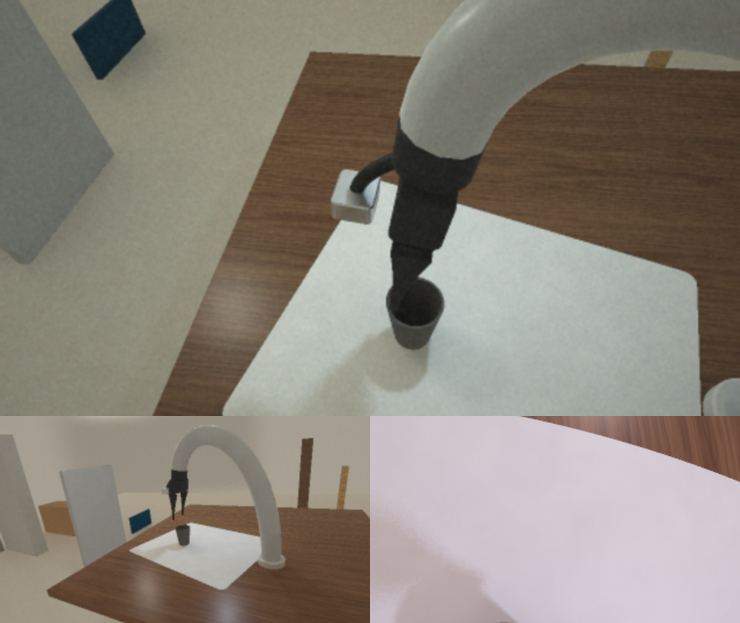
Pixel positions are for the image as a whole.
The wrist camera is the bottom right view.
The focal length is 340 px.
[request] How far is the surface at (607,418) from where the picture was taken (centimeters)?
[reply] 25.0 centimeters
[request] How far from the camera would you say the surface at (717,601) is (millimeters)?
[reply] 241 millimeters
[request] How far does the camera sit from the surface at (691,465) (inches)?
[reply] 9.9 inches
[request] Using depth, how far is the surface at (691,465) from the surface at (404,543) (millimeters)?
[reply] 225 millimeters
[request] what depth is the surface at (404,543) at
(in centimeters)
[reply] 21.7 centimeters
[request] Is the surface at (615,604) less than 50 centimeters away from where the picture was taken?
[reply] yes
